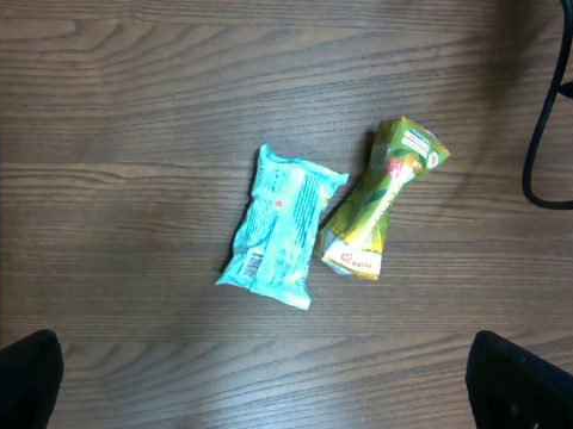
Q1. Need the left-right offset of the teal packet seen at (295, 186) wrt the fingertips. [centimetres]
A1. Just about 3.2 centimetres right.

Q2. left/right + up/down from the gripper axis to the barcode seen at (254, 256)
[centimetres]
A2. Move 0.2 centimetres left and 10.4 centimetres down.

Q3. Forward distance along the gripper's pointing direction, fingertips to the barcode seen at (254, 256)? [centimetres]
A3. About 20.9 centimetres.

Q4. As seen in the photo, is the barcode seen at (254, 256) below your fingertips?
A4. No.

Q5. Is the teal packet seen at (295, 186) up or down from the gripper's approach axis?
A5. Move down.

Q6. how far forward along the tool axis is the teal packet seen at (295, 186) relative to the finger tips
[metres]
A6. It's 0.233 metres.

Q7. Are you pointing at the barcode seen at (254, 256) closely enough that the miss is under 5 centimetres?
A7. no

